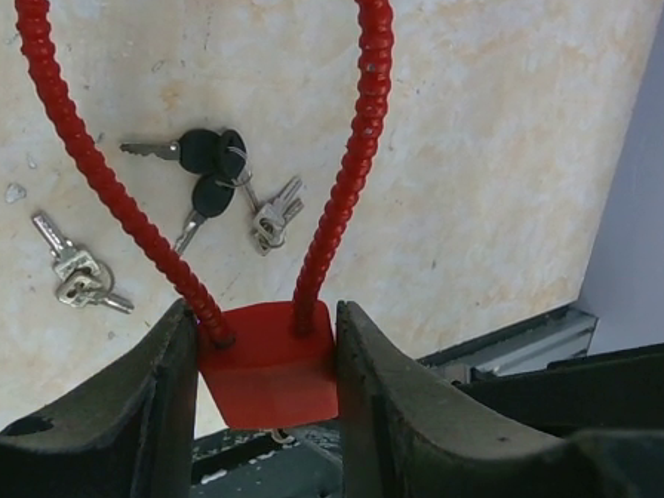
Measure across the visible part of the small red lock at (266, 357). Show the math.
True size: about 3.2 cm
Opposite edges: (262, 304), (272, 427)
Apparent size = sqrt((272 - 262)^2 + (427 - 304)^2) = 123 px
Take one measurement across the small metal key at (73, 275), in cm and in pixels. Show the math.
True size: about 2.4 cm
Opposite edges: (57, 295), (90, 255)
Apparent size = sqrt((90 - 57)^2 + (295 - 255)^2) = 52 px
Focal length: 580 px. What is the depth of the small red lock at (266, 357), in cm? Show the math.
Distance from the camera = focal length * true size / apparent size = 580 * 3.2 / 123 = 15.1 cm
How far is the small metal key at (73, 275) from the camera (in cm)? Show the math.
Distance from the camera = focal length * true size / apparent size = 580 * 2.4 / 52 = 26.8 cm
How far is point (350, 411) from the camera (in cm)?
11.3
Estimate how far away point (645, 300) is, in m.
0.63
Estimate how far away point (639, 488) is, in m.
0.03
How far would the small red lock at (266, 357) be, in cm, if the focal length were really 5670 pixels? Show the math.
Distance from the camera = focal length * true size / apparent size = 5670 * 3.2 / 123 = 147.5 cm
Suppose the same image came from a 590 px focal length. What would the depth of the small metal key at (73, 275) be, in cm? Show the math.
Distance from the camera = focal length * true size / apparent size = 590 * 2.4 / 52 = 27.2 cm
